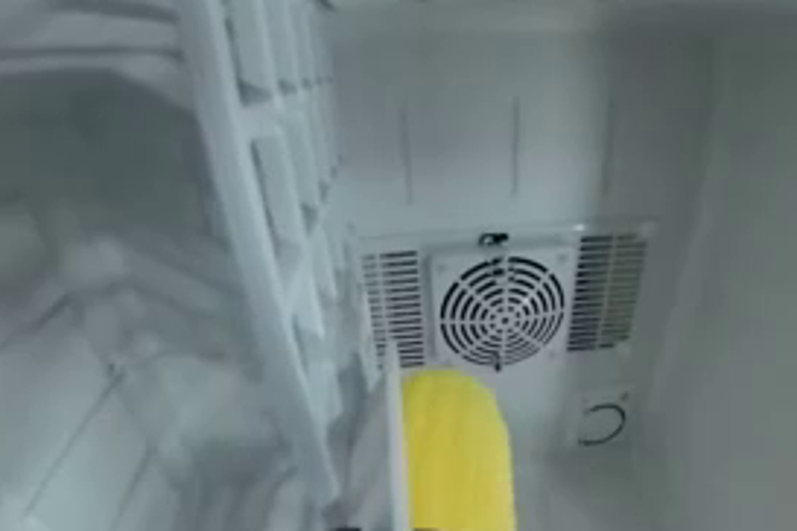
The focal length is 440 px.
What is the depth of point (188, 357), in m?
0.283
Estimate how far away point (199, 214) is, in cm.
23.3
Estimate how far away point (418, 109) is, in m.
0.212
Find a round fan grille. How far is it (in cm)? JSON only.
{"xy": [503, 310], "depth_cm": 26.4}
